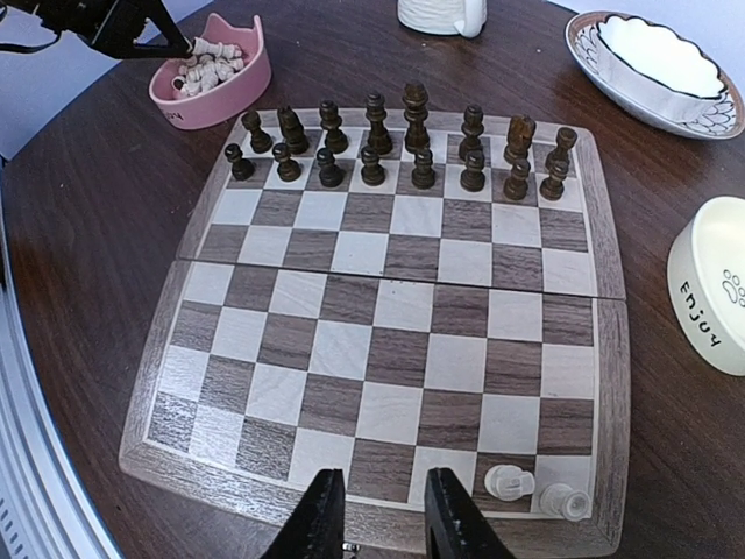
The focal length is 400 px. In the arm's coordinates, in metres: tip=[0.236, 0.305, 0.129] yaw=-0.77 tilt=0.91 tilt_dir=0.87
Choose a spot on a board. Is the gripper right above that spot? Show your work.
Board: pixel (387, 332)
Spot straight below the gripper: (404, 479)
Offset right in the picture ~ -0.007 m
Offset up in the picture ~ 0.076 m
Picture right, in the arm's axes = (cos(yaw), sin(yaw)) = (cos(-0.77), sin(-0.77)) = (0.718, -0.696)
Picture up, in the arm's axes = (-sin(yaw), cos(yaw)) = (0.696, 0.718)
Move = offset right * picture right + offset up * picture up = -0.007 * (0.718, -0.696) + 0.076 * (0.696, 0.718) = (0.048, 0.059) m
Goal = tip + move = (0.236, 0.305) + (0.048, 0.059) = (0.284, 0.364) m
Length of the move = sqrt(0.048**2 + 0.059**2) = 0.076 m
Lined up (within 0.02 m)? 0.076 >= 0.02, so no
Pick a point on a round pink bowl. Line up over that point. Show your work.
Round pink bowl: pixel (200, 111)
Spot straight below the gripper: (404, 479)
Offset right in the picture ~ -0.172 m
Offset up in the picture ~ 0.291 m
Picture right, in the arm's axes = (cos(yaw), sin(yaw)) = (cos(-0.77), sin(-0.77)) = (0.718, -0.696)
Picture up, in the arm's axes = (-sin(yaw), cos(yaw)) = (0.696, 0.718)
Move = offset right * picture right + offset up * picture up = -0.172 * (0.718, -0.696) + 0.291 * (0.696, 0.718) = (0.079, 0.329) m
Goal = tip + move = (0.236, 0.305) + (0.079, 0.329) = (0.315, 0.634) m
Length of the move = sqrt(0.079**2 + 0.329**2) = 0.338 m
Lined up before moving (within 0.02 m)? 0.338 >= 0.02, so no
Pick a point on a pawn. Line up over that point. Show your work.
Pawn: pixel (288, 169)
Spot straight below the gripper: (404, 479)
Offset right in the picture ~ -0.069 m
Offset up in the picture ~ 0.189 m
Picture right, in the arm's axes = (cos(yaw), sin(yaw)) = (cos(-0.77), sin(-0.77)) = (0.718, -0.696)
Picture up, in the arm's axes = (-sin(yaw), cos(yaw)) = (0.696, 0.718)
Move = offset right * picture right + offset up * picture up = -0.069 * (0.718, -0.696) + 0.189 * (0.696, 0.718) = (0.082, 0.184) m
Goal = tip + move = (0.236, 0.305) + (0.082, 0.184) = (0.318, 0.489) m
Length of the move = sqrt(0.082**2 + 0.184**2) = 0.201 m
Lined up before moving (within 0.02 m)? 0.201 >= 0.02, so no
